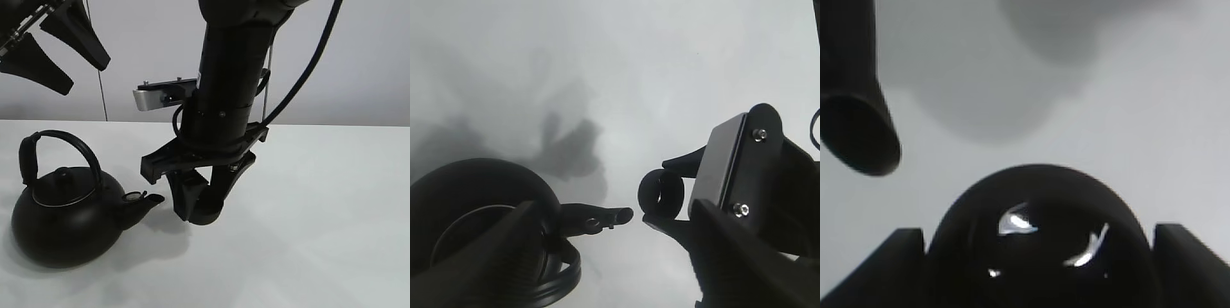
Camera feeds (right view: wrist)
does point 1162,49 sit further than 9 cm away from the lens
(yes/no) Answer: yes
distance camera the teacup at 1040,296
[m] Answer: approximately 0.118 m
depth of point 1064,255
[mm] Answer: approximately 117 mm
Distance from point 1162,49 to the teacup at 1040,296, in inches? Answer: approximately 3.4 in
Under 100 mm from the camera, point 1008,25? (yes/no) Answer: no
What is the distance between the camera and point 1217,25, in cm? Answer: approximately 17.4 cm
